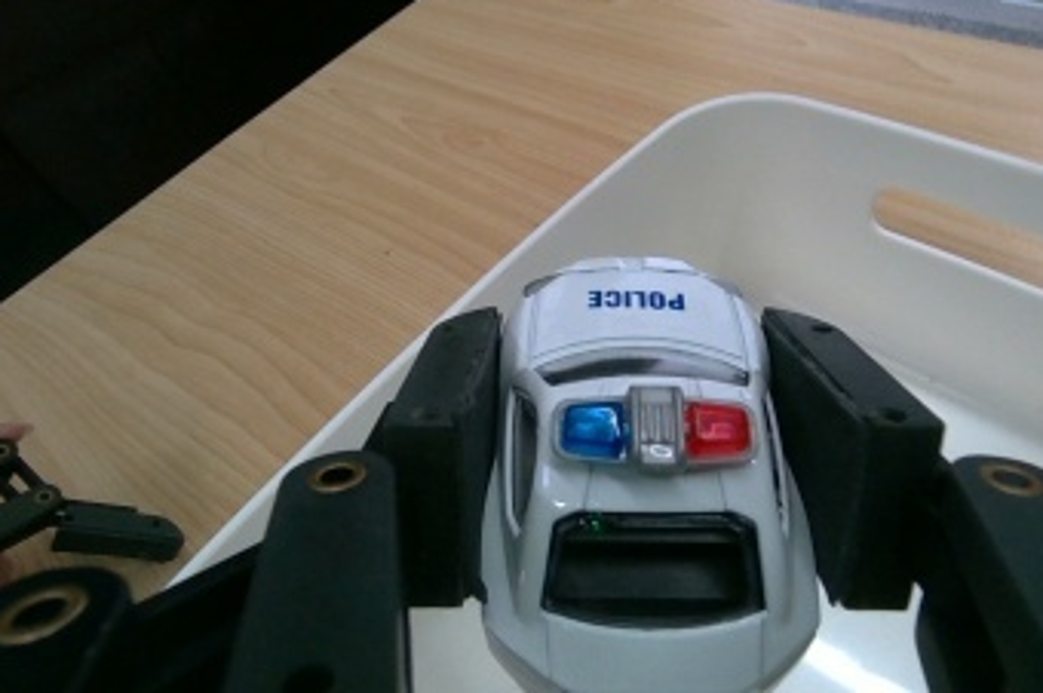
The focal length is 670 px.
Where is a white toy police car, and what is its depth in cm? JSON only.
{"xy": [651, 578], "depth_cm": 7.5}
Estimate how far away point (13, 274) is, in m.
1.004
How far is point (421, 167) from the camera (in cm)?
38.3
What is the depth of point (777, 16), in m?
0.422
